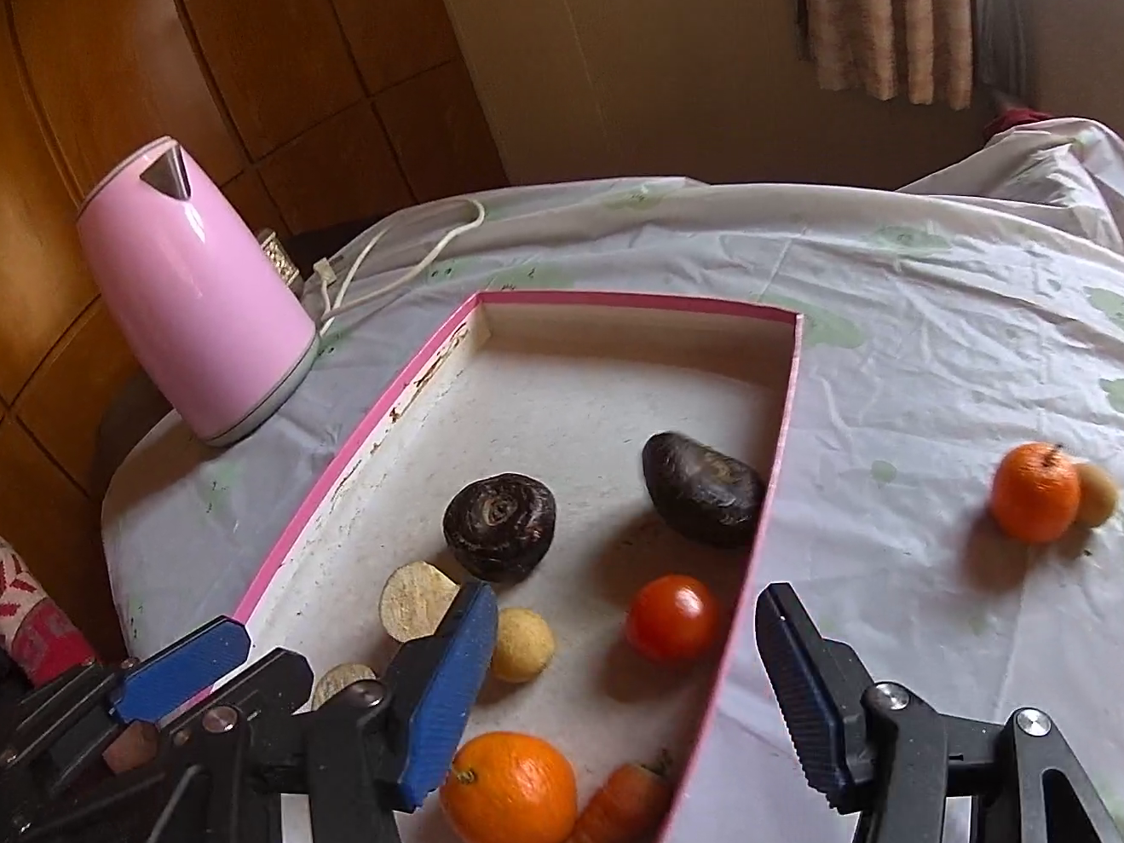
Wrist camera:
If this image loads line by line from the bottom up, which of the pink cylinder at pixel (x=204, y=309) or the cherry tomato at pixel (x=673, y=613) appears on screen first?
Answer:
the cherry tomato
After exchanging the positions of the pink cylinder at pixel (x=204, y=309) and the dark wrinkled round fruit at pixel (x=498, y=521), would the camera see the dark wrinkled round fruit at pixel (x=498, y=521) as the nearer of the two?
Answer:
no
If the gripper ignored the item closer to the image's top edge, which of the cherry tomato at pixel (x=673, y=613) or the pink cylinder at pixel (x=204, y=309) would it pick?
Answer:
the cherry tomato
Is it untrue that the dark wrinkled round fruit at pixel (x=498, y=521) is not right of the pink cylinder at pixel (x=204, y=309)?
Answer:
yes
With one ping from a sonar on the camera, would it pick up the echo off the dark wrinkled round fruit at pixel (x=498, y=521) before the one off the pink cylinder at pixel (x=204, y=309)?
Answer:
yes
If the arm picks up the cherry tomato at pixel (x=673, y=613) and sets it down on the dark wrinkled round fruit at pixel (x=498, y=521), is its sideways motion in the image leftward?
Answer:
yes
